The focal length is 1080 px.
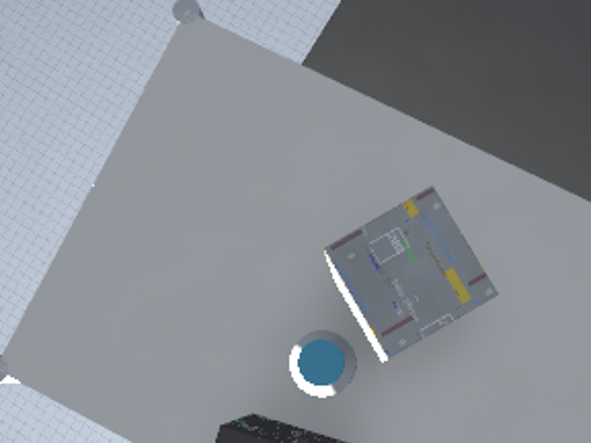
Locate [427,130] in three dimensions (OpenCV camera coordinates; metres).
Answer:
(0.099, -0.068, 0.804)

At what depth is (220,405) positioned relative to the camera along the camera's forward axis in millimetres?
786

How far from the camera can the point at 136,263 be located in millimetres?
805

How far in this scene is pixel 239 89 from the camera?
818 mm

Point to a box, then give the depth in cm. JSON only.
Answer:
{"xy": [409, 273], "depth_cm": 58.7}

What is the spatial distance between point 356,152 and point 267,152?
6.6 cm

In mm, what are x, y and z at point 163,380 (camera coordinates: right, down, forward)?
(-97, 116, 792)

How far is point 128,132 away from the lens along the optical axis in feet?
2.687

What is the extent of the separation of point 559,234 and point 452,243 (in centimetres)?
22.6

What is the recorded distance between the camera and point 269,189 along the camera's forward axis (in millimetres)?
806

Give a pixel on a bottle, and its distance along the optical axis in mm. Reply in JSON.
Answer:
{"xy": [323, 364], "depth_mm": 696}

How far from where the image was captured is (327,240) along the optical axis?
798 millimetres

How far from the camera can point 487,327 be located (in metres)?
0.782

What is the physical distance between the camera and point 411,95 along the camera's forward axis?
143.7 cm

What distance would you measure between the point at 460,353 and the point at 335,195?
147 millimetres
